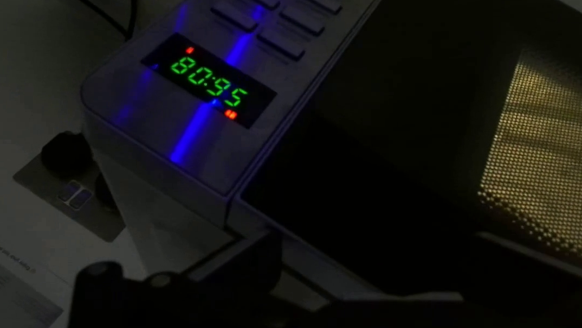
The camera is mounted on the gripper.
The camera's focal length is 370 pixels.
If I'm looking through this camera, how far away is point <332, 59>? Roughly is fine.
19 centimeters
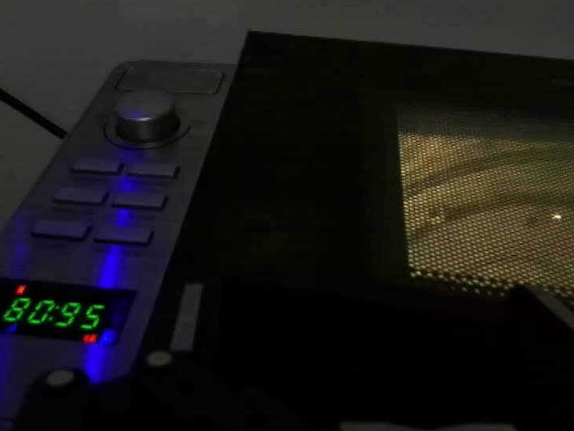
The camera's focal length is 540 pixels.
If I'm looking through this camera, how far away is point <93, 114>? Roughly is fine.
29 centimeters
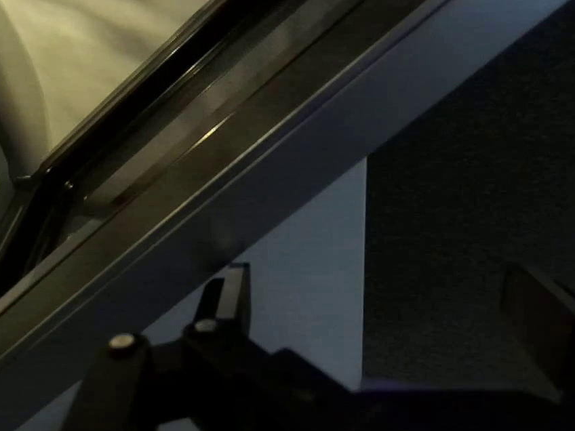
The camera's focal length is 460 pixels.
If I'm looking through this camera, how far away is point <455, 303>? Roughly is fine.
204 centimeters
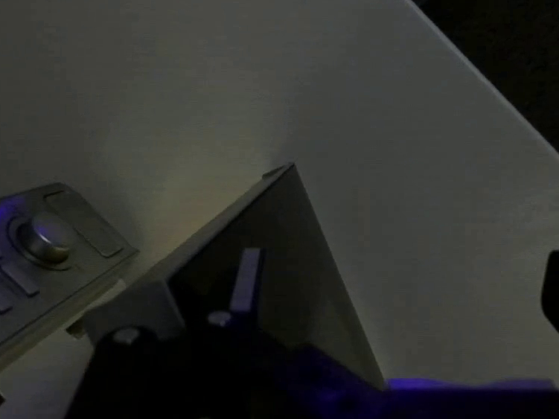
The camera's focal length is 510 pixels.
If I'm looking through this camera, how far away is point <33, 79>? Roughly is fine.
40 centimeters
